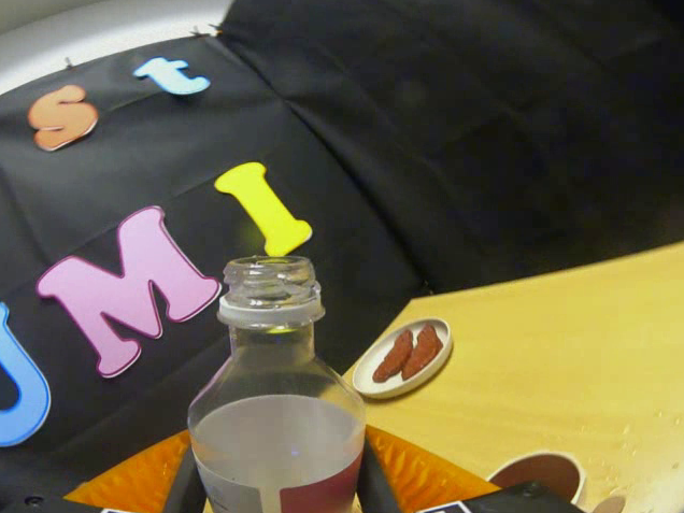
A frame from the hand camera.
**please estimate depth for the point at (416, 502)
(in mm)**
77 mm

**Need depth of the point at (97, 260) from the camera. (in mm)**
641 mm

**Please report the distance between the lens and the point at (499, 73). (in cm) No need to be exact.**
76 cm

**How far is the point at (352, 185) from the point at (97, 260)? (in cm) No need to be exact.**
81 cm

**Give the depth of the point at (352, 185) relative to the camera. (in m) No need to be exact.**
1.15 m

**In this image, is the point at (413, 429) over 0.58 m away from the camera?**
nope

